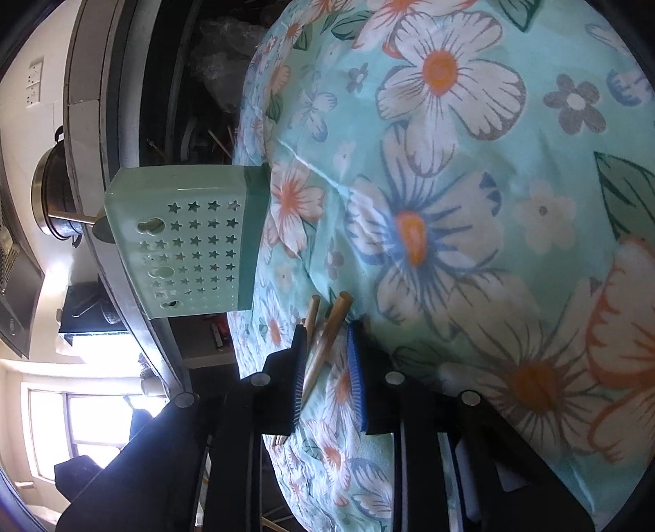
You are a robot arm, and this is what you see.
Prompt: Under 30 inches from the camera, the surface at (245, 347)?
Response: yes

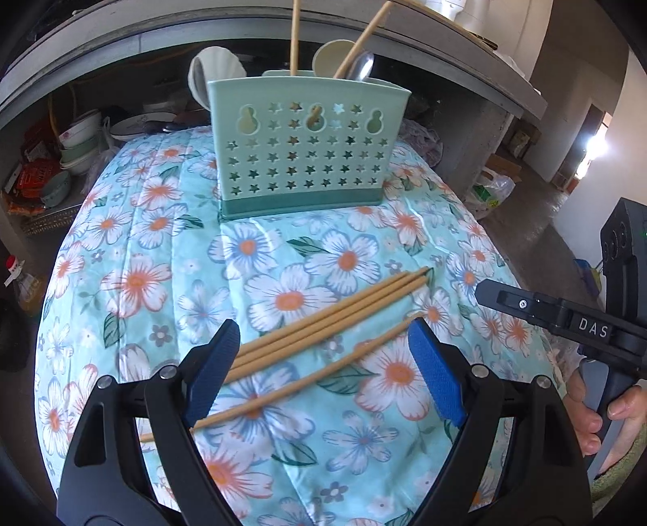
Prompt: Under 3 inches from the camera, the surface at (423, 393)?
Response: no

